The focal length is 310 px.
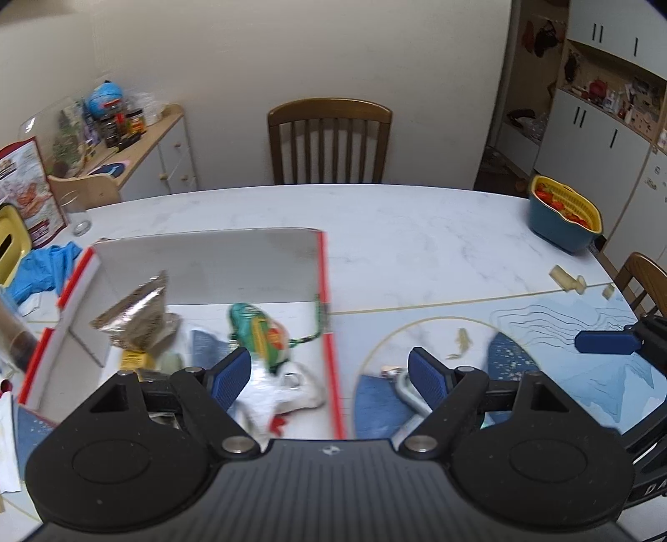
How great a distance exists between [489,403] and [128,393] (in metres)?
0.116

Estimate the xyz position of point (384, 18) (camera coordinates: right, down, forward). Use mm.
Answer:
(194, -921, 810)

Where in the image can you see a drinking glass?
(77, 213)

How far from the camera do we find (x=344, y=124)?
1.085m

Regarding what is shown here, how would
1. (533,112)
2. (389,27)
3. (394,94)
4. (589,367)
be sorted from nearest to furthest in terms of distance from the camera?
(589,367)
(389,27)
(394,94)
(533,112)

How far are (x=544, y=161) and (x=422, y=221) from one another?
238.5 centimetres

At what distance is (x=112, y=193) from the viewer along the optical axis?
54.8 cm

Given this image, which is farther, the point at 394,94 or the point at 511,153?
the point at 511,153

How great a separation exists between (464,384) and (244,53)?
1.173 m

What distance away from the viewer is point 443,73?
0.975 meters

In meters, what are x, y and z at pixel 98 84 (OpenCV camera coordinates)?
(-0.847, -0.707, 0.733)

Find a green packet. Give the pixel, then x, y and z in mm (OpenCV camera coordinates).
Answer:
[261, 334], at (-65, 53, 286)

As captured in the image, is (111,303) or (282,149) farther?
(282,149)

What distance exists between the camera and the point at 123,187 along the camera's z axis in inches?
22.66

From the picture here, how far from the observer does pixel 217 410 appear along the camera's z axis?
7.5cm

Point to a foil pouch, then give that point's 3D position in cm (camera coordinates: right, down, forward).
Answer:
[138, 317], at (-19.1, 3.9, 26.7)

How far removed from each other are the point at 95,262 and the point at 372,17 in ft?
3.681

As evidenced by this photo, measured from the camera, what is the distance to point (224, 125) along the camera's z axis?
3.432ft

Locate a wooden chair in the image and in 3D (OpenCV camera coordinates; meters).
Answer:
[329, 142], at (0.000, -0.524, 1.128)

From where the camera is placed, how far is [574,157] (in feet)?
5.436

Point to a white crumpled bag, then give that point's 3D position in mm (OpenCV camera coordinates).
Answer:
(271,396), at (-50, 101, 249)

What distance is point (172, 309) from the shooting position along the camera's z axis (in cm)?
36.5
